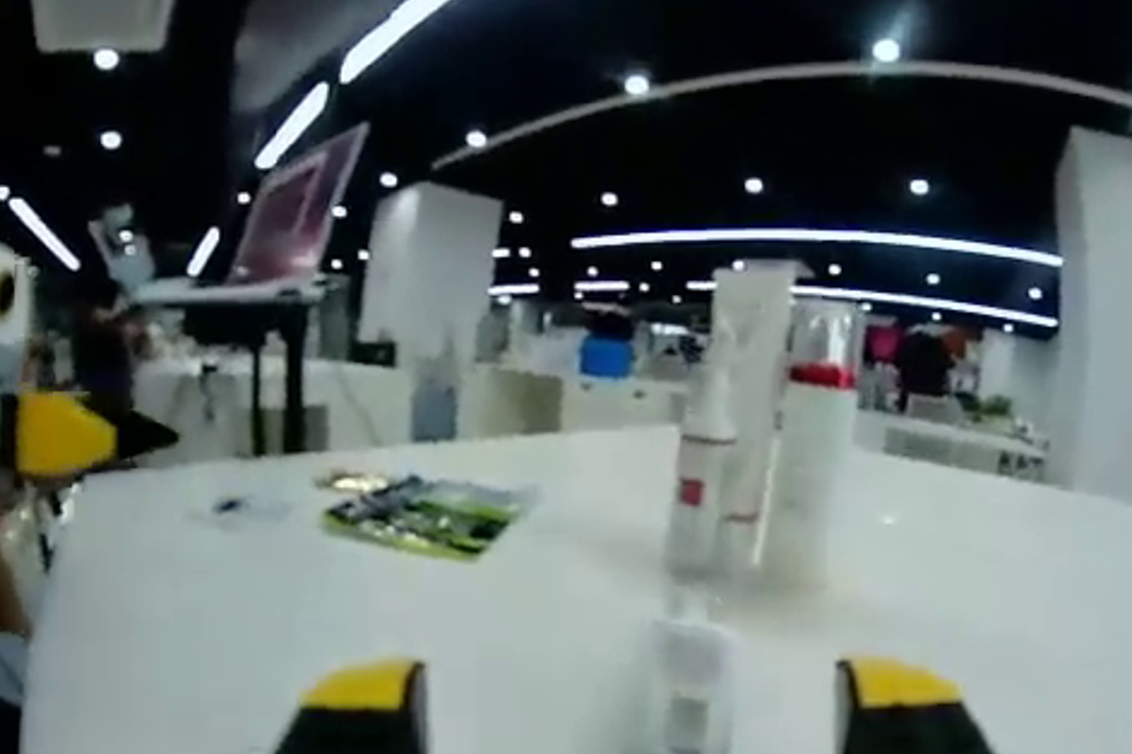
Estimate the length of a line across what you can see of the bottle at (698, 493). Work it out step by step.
Real size ~ 14.2 cm
Endpoints: (684, 578), (724, 339)
Size in pixels = sqrt((724 - 684)**2 + (578 - 339)**2) = 242 px
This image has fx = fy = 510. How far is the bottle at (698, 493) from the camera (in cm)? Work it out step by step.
Distance from the camera = focal length * real size / size in pixels = 510 * 14.2 / 242 = 29.9 cm
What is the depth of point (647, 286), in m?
5.085
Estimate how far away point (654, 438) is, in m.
0.868
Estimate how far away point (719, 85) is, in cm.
247.5
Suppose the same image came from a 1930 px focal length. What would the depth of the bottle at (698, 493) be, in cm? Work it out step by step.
Distance from the camera = focal length * real size / size in pixels = 1930 * 14.2 / 242 = 113.2 cm
